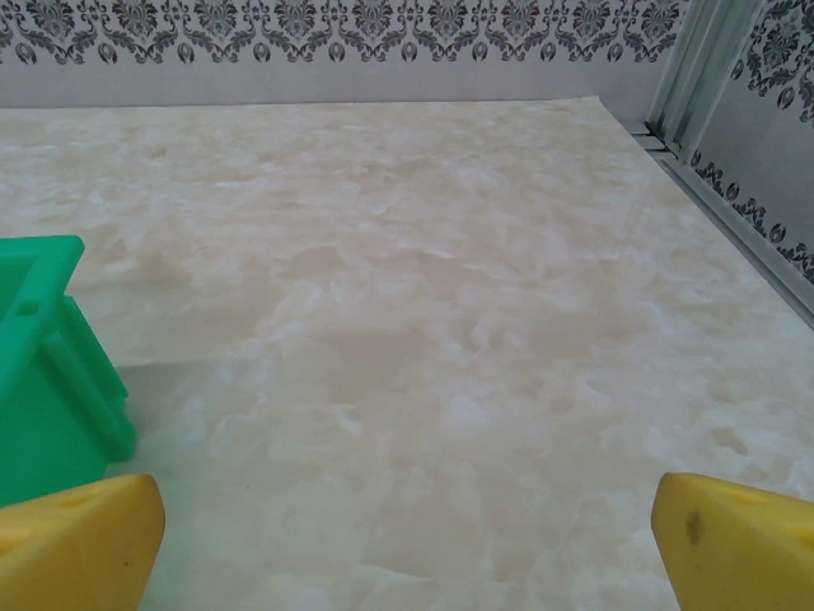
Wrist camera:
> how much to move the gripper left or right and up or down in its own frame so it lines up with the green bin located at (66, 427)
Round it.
11cm to the left, 3cm down
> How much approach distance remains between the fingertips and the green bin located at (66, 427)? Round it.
approximately 6cm
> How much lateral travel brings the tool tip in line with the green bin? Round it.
11cm to the left
